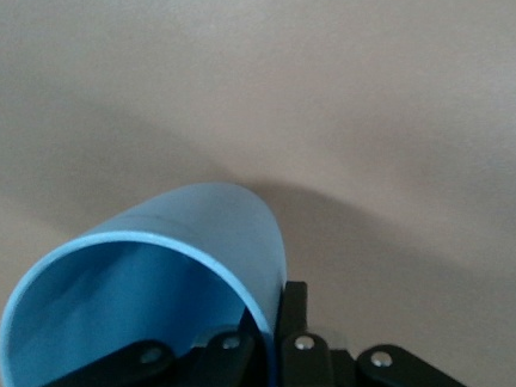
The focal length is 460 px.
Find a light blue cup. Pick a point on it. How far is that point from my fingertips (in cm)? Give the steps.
Where the fingertips would meet: at (279, 327), depth ≈ 16.4 cm
Light blue cup: at (170, 271), depth ≈ 21.3 cm
Forward = object depth - fingertip depth = 21.3 - 16.4 = 4.9 cm
Right of the fingertips ≈ -5.3 cm
Down from the fingertips ≈ -0.7 cm
Straight-line distance = sqrt(forward^2 + right^2 + down^2) = sqrt(4.9^2 + (-5.3)^2 + (-0.7)^2) = 7.3 cm
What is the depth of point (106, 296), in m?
0.173
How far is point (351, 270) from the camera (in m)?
0.253
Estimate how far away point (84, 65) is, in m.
0.243
